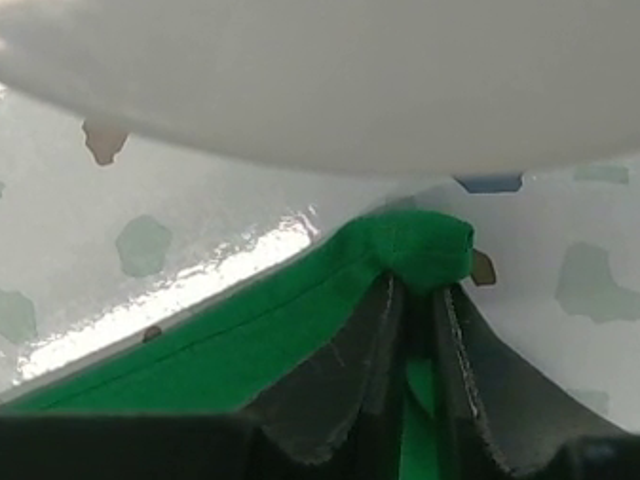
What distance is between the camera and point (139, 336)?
0.542 feet

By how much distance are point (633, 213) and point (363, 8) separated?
0.213 feet

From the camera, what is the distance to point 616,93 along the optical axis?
13.1cm

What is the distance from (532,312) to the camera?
151 mm

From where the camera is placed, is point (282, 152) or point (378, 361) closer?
point (378, 361)

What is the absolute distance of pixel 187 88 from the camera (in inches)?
5.55

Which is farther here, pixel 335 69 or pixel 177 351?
pixel 177 351

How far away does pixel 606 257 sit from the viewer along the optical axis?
0.473 ft

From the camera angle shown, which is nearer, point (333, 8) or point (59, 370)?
point (333, 8)

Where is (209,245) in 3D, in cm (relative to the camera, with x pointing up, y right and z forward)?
(-0.1, -2.2, 15.4)

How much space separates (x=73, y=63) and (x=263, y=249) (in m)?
0.05

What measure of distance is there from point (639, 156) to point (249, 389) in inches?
3.66

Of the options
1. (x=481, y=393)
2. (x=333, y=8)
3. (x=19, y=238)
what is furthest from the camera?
(x=19, y=238)

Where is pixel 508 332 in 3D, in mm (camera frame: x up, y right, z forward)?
(-19, 39, 154)

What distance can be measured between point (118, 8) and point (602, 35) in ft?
0.28

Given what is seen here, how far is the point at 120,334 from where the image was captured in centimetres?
16.5

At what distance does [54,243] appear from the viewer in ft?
0.52

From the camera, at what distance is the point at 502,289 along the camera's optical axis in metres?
0.15

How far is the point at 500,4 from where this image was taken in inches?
5.00

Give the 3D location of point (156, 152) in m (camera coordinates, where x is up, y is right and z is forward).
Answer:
(0.017, -0.031, 0.147)

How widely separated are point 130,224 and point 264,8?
51 mm

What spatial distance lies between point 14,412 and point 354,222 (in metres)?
0.09

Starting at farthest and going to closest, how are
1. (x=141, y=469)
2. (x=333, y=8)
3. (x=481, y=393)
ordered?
(x=333, y=8), (x=481, y=393), (x=141, y=469)
